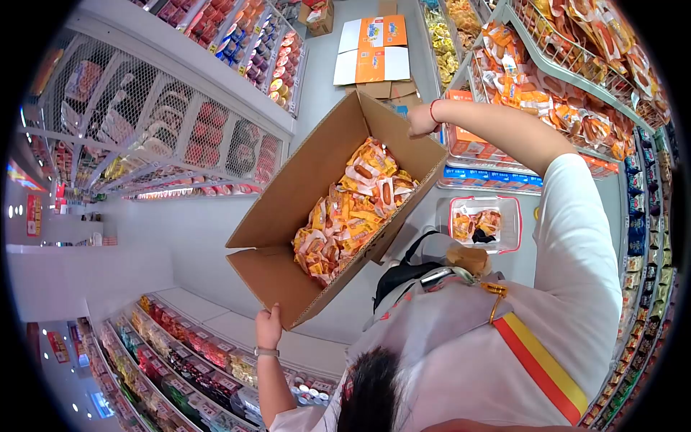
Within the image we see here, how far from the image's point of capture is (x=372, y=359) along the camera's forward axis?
0.22 m

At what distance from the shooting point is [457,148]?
0.76 m

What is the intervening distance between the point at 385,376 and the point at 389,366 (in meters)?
0.01

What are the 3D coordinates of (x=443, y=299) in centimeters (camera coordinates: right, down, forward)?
(13.2, 11.3, 26.6)

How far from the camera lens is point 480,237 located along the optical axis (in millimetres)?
1201

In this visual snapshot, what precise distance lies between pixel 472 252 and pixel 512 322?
0.35 meters

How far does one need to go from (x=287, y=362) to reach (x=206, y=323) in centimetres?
86.2

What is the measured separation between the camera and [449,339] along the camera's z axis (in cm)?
19.8

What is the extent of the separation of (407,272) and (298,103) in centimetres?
158.6

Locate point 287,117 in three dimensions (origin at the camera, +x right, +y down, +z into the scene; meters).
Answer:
(-0.449, -0.746, 1.513)

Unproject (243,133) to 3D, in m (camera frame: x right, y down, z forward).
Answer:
(-0.604, -0.491, 1.134)

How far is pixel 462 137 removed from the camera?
2.197 ft

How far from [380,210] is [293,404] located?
622mm

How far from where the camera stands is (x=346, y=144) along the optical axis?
0.64 m

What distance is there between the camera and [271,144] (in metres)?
1.43

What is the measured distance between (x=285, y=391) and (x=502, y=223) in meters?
1.42

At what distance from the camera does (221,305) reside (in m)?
1.88

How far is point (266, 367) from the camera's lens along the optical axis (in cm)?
36.9
